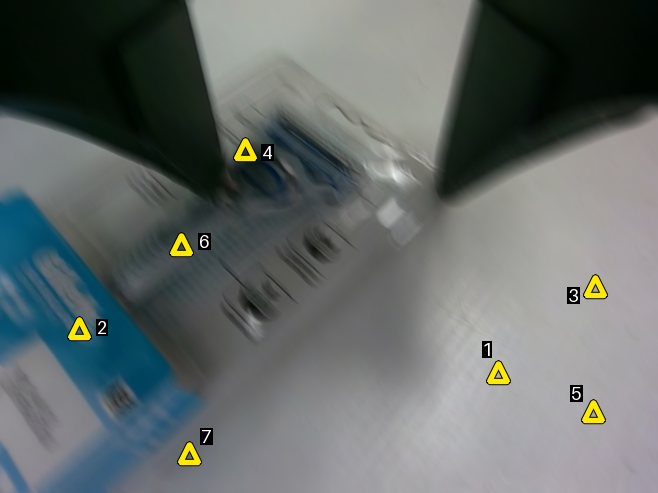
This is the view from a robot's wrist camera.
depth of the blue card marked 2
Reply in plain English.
Measured from the camera, the blue card marked 2 is 105 millimetres away.

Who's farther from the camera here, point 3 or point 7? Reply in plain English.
Of point 3 and point 7, the more remote from the camera is point 3.

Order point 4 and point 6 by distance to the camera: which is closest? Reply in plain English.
Between point 4 and point 6, the lens is nearest to point 6.

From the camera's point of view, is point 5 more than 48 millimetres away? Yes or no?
Yes

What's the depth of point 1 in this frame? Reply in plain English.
In this image, the depth of point 1 is roughly 125 millimetres.

